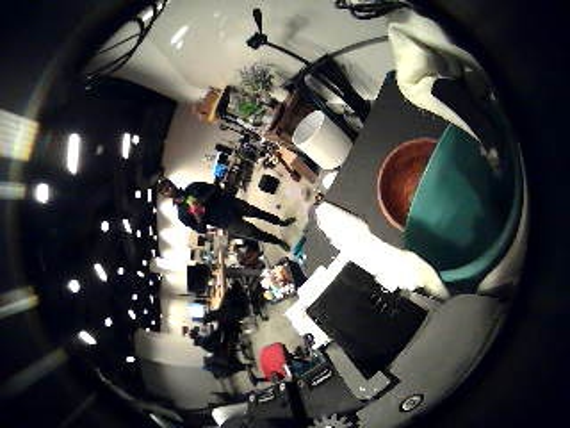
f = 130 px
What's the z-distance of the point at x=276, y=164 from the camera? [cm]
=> approx. 304.5 cm
